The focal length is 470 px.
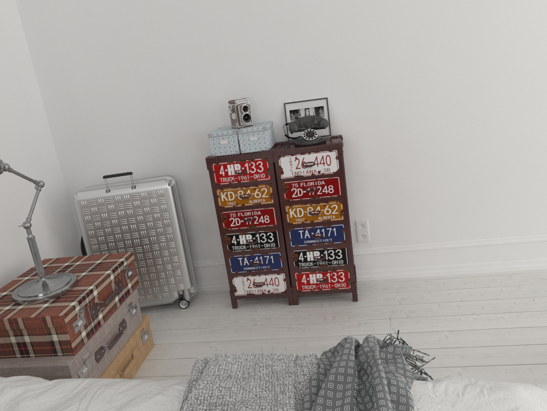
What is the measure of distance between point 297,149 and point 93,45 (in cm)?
139

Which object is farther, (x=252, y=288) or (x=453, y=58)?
(x=252, y=288)

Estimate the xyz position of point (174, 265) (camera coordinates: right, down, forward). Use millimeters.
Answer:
(-603, 362, 2882)

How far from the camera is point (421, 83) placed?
2627 millimetres

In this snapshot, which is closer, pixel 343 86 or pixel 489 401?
pixel 489 401

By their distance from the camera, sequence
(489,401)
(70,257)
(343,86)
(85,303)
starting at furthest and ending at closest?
(343,86) → (70,257) → (85,303) → (489,401)

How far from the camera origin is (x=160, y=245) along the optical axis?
112 inches

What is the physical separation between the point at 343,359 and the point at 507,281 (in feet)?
6.32

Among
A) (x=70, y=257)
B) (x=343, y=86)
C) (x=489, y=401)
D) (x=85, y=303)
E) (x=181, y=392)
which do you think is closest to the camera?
(x=489, y=401)

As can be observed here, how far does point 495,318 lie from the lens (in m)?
2.39

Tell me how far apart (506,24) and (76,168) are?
8.73ft

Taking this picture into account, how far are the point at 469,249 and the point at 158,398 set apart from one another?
218 centimetres

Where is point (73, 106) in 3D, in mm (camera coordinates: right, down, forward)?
(-1246, -614, 2950)

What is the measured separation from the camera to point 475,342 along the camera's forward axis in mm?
2218

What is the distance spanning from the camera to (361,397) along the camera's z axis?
1126 millimetres

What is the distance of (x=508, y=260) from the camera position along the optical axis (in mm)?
2842

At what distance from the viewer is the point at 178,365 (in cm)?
238

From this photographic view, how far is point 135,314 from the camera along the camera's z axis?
7.94ft

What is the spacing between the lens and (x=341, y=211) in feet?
8.56

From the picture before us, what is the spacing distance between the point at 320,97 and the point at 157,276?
1453 millimetres

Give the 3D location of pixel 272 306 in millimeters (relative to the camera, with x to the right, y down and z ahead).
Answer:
(-8, 605, 2832)

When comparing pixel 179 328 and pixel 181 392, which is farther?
pixel 179 328

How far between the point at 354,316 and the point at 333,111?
3.80 ft
